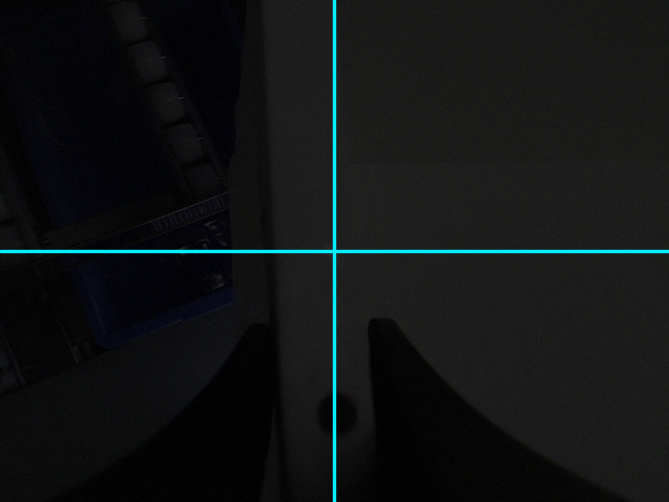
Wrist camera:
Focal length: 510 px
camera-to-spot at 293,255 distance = 9.9 cm.
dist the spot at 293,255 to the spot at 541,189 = 29.2 cm.
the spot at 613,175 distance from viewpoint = 36.8 cm.
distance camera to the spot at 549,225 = 34.1 cm.
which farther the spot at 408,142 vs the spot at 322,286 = The spot at 408,142.
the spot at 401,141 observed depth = 31.1 cm.
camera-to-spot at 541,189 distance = 34.6 cm.
